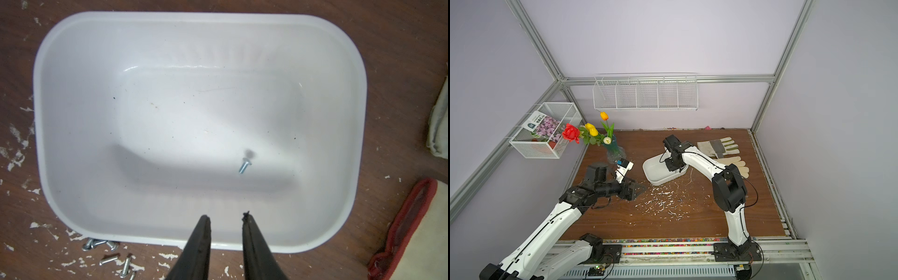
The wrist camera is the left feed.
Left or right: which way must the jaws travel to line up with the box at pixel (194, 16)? Left
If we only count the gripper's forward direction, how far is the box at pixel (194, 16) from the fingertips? Approx. 7.4 centimetres
